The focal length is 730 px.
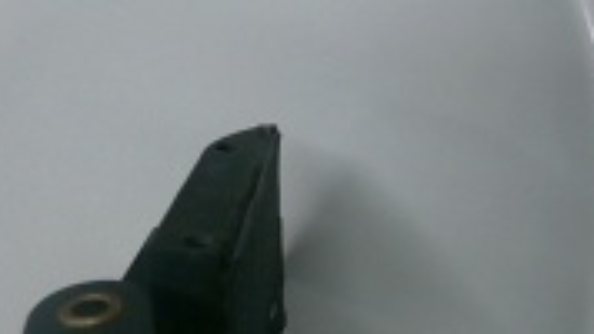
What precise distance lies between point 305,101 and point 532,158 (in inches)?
1.70

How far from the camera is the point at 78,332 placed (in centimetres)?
6.6

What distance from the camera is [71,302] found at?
0.234 feet

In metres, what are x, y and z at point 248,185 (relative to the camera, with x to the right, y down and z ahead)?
(-0.005, 0.002, 0.085)

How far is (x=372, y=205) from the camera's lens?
0.319 ft

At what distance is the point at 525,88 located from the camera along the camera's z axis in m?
0.087

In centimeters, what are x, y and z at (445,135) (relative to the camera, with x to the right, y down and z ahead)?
(2.0, -0.4, 9.3)

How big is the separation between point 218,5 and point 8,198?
6.0 centimetres

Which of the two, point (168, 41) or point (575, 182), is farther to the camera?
point (168, 41)

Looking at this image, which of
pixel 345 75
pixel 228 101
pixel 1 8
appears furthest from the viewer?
pixel 1 8

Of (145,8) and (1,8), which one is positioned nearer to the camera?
(145,8)

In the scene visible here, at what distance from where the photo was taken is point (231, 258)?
74 millimetres

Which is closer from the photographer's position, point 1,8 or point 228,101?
point 228,101

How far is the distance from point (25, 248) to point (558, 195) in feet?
0.342

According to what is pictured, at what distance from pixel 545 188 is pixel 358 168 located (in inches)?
1.07

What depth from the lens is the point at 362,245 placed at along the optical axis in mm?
96

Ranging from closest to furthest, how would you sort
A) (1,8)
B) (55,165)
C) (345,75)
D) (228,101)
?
(345,75) → (228,101) → (55,165) → (1,8)

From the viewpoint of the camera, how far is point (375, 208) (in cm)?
9.7

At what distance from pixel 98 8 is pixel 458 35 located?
10.0 centimetres

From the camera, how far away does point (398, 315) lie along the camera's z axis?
9.0 centimetres

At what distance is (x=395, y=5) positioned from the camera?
108 mm

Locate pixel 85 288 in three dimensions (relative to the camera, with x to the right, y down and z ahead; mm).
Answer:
(-20, 12, 73)
